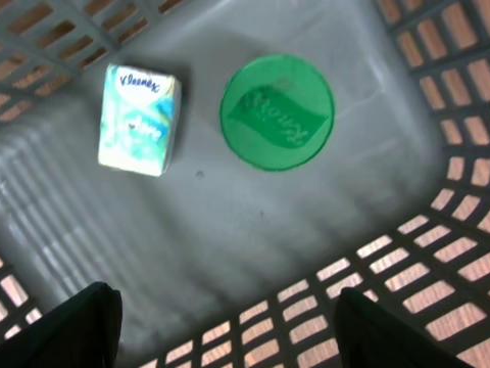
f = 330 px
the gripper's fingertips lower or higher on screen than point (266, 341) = higher
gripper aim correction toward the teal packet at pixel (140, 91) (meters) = 0.061 to the left; 0.028 up
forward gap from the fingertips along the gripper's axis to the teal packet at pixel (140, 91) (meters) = 0.173
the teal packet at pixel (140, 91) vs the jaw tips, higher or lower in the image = higher
